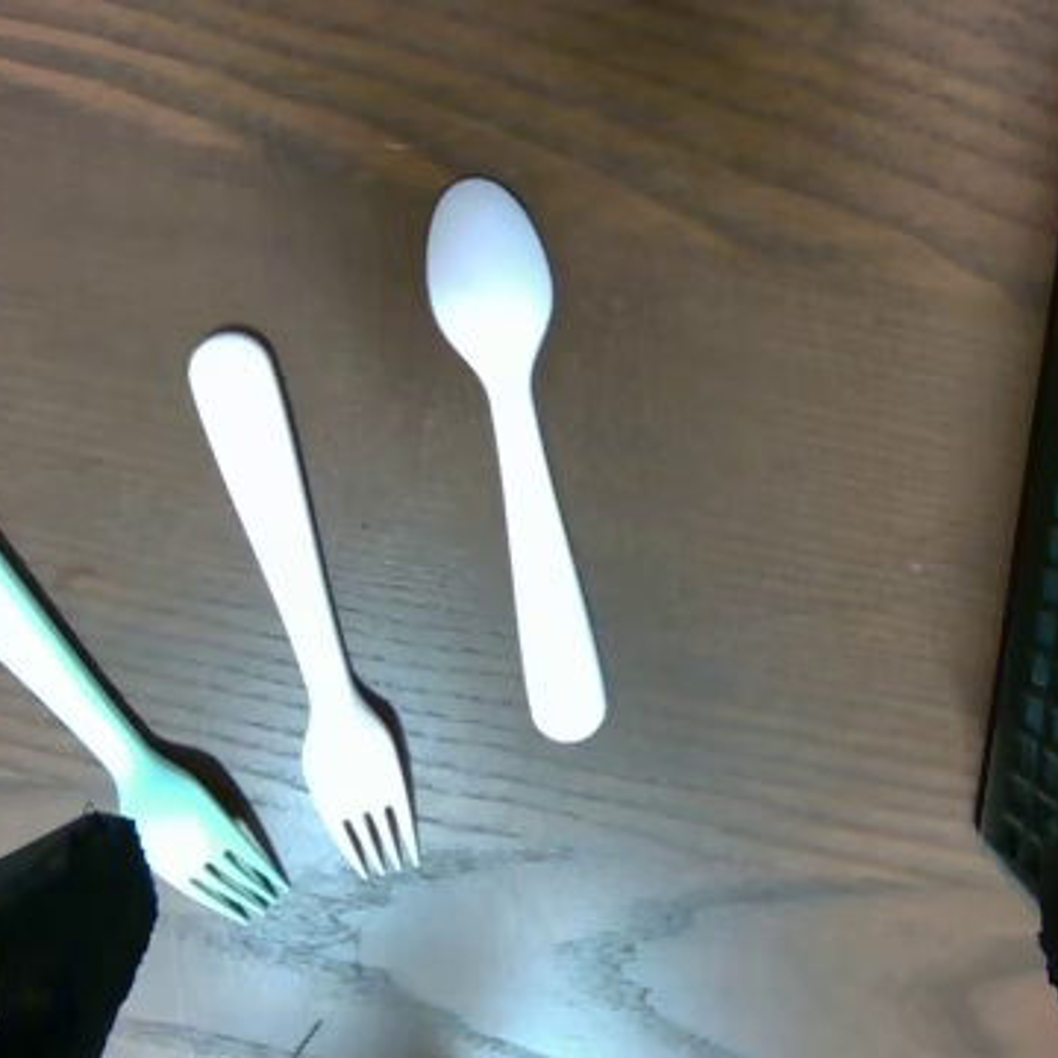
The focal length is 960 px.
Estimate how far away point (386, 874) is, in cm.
28.1
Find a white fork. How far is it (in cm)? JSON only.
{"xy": [354, 768], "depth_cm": 27.3}
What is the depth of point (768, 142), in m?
0.273
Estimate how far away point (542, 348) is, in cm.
27.2
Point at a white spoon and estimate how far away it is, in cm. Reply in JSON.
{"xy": [492, 283], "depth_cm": 26.2}
